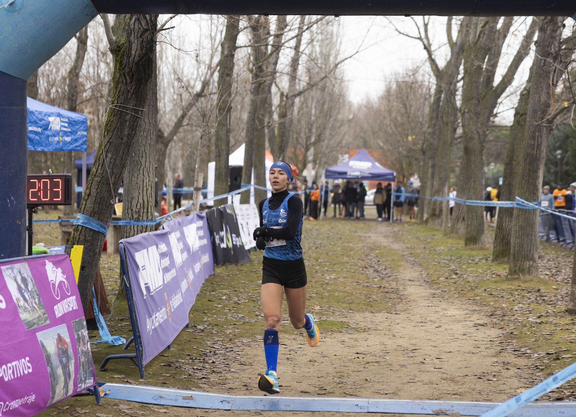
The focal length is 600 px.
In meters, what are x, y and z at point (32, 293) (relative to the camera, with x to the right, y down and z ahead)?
(-1.93, 0.64, 4.56)

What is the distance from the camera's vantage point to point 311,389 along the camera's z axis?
19.9 ft

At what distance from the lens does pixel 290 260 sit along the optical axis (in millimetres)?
6000

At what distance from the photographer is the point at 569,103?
12.9 metres

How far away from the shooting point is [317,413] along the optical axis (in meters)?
5.19

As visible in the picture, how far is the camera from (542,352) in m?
7.25

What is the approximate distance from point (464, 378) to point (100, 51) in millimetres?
22707

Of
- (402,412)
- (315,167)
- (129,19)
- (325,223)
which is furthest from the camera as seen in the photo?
(315,167)

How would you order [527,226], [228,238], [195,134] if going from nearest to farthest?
[527,226], [228,238], [195,134]

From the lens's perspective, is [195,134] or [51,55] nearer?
[51,55]

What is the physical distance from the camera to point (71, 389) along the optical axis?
4.85 meters

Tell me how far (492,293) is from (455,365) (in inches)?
197

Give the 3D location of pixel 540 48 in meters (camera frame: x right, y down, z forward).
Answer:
(4.84, -3.07, 11.53)

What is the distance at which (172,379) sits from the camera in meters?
6.26

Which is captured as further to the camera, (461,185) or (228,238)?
(461,185)

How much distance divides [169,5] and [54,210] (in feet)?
108

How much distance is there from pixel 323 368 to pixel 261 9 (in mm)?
4011

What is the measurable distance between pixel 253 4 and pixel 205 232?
7502 mm

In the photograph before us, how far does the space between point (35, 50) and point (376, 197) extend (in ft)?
104

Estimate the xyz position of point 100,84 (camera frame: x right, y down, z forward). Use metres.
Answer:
(-7.05, -4.66, 22.66)

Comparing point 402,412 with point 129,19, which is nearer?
point 402,412

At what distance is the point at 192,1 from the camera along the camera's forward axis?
5.24 meters

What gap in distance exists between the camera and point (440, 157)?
2633 cm
